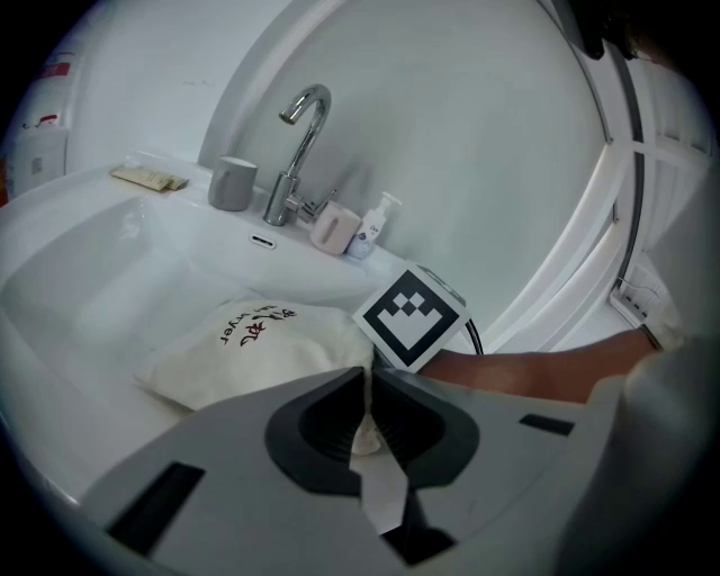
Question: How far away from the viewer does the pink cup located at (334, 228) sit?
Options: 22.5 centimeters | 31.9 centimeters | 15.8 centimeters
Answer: 31.9 centimeters

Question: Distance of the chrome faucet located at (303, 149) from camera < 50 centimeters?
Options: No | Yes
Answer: Yes

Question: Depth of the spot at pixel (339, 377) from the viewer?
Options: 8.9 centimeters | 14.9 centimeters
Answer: 8.9 centimeters

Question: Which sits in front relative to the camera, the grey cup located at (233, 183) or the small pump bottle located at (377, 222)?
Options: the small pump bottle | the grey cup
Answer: the grey cup

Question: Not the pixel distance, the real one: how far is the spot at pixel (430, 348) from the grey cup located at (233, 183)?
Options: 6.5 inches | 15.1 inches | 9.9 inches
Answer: 15.1 inches

